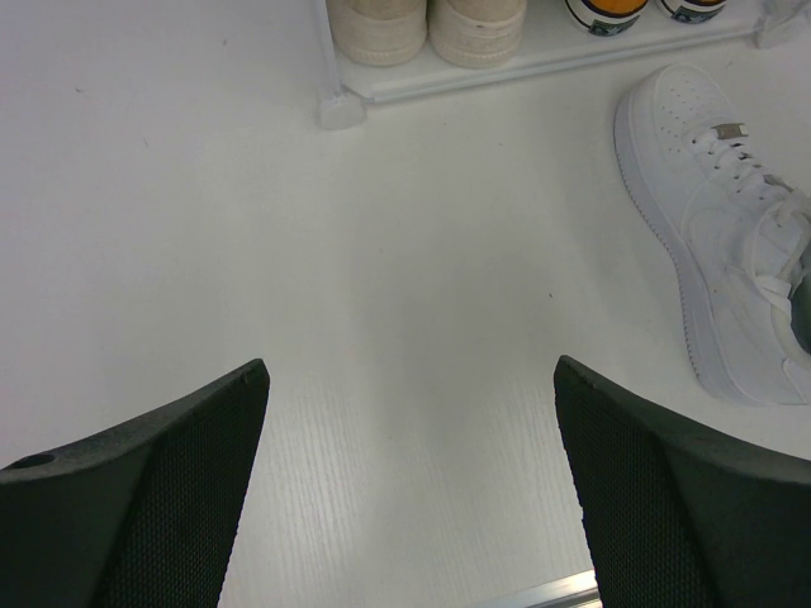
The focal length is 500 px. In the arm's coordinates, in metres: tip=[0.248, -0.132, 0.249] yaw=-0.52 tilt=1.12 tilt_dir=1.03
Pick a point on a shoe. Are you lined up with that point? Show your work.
Shoe: pixel (474, 32)
Where the gripper would land if it went straight down: (396, 403)
Error right in the image ≈ 0.060 m
Error up in the image ≈ 0.286 m
Image right, in the arm's axes = (cos(yaw), sin(yaw)) = (cos(-0.52), sin(-0.52)) = (0.868, -0.497)
Image up, in the arm's axes = (-sin(yaw), cos(yaw)) = (0.497, 0.868)
Move = error right × image right + error up × image up = 0.060 × (0.868, -0.497) + 0.286 × (0.497, 0.868) = (0.194, 0.218) m
Target = tip + move = (0.248, -0.132) + (0.194, 0.218) = (0.442, 0.086) m
Length of the move = √(0.194² + 0.218²) = 0.292 m
Lined up (within 0.02 m)? 0.292 ≥ 0.02, so no
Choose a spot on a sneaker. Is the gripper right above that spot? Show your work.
Sneaker: pixel (592, 22)
Where the gripper would land if it went straight down: (396, 403)
Error right in the image ≈ 0.166 m
Error up in the image ≈ 0.318 m
Image right, in the arm's axes = (cos(yaw), sin(yaw)) = (cos(-0.52), sin(-0.52)) = (0.868, -0.497)
Image up, in the arm's axes = (-sin(yaw), cos(yaw)) = (0.497, 0.868)
Move = error right × image right + error up × image up = 0.166 × (0.868, -0.497) + 0.318 × (0.497, 0.868) = (0.302, 0.194) m
Target = tip + move = (0.248, -0.132) + (0.302, 0.194) = (0.550, 0.062) m
Length of the move = √(0.302² + 0.194²) = 0.359 m
Lined up (within 0.02 m)? 0.359 ≥ 0.02, so no
